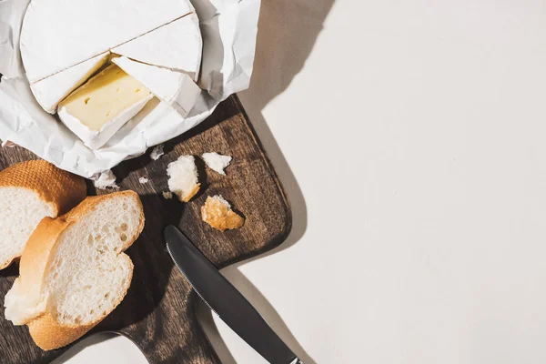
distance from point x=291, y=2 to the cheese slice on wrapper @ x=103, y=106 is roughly 5.8 in
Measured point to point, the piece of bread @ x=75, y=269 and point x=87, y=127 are 3.4 in apart.
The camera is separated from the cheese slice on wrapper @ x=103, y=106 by 18.6 in.
